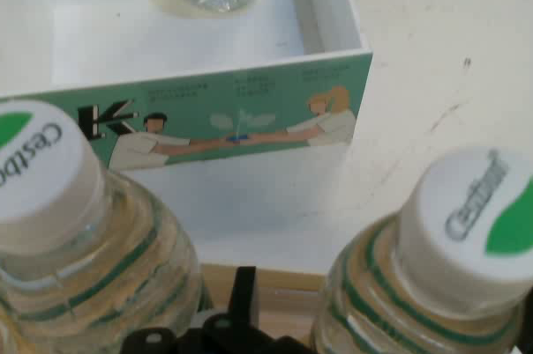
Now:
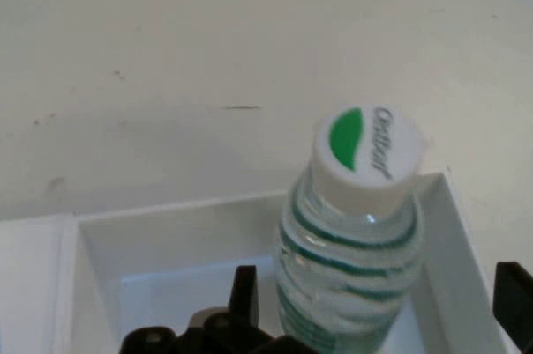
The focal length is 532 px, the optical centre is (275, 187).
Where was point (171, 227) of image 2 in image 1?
out of view
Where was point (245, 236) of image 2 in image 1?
out of view
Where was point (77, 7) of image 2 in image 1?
out of view
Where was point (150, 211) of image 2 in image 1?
out of view
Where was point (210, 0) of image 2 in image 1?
out of view
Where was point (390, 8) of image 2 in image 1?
out of view
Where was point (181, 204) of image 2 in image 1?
out of view
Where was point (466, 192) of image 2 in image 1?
out of view
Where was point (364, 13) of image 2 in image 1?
out of view
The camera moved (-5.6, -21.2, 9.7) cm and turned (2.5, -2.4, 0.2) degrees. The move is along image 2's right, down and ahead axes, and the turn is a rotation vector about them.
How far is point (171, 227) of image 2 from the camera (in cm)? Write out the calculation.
In image 1: out of view, so can't triangulate
Estimated depth: about 28.4 cm
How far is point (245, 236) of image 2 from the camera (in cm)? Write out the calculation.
In image 1: out of view, so can't triangulate
Estimated depth: about 30.7 cm
